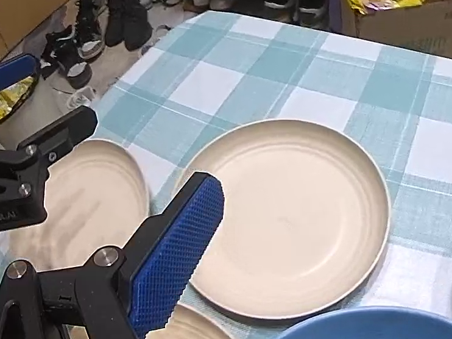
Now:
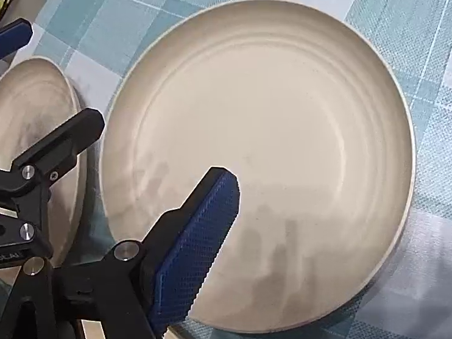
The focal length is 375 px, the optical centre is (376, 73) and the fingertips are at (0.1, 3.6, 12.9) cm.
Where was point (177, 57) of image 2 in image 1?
[224, 156]
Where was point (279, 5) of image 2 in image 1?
[297, 124]
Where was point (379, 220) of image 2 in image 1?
[367, 252]
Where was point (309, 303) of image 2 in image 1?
[319, 302]
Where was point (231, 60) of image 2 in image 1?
[265, 158]
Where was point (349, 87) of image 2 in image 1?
[346, 174]
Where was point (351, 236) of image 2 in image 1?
[350, 263]
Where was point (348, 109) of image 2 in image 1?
[346, 188]
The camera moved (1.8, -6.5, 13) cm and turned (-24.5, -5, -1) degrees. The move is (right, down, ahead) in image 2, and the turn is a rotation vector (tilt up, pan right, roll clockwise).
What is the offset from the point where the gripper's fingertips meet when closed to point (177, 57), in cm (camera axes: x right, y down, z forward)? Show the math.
Same point in image 1: (224, 156)
Lens distortion: too large to triangulate
Depth ≈ 22.7 cm
Right of the camera ≈ -13.4 cm
Down from the camera ≈ -1.1 cm
From the fingertips = (right, down, depth) - fingertips = (-13.4, -1.1, 22.7) - (0.1, 3.6, 12.9) = (-13.5, -4.7, 9.8) cm
Would the fingertips close on that exact spot? no
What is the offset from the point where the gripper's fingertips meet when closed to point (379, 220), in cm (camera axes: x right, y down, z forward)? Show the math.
Same point in image 1: (367, 252)
Lens distortion: significant, but it mostly cancels in the depth
Without the rotation = (367, 252) rotated by (24.5, 5, 1) degrees = (398, 80)
Parallax in y = 80 - 220 = -140 px
Pixels from centre = 80 - 73 = 7 px
Depth = (focal length * move down - pixels from centre * move ahead) / parallax = (375 * (-6.5) - 7 * 13) / (-140) = (-2437.5 - 91) / (-140) = -2528.5 / (-140) = 18.1 cm
Right of the camera ≈ 0.1 cm
Down from the camera ≈ 7.5 cm
From the fingertips = (right, down, depth) - fingertips = (0.1, 7.5, 18.1) - (0.1, 3.6, 12.9) = (0.0, 3.9, 5.2) cm
Would the fingertips close on that exact spot? no
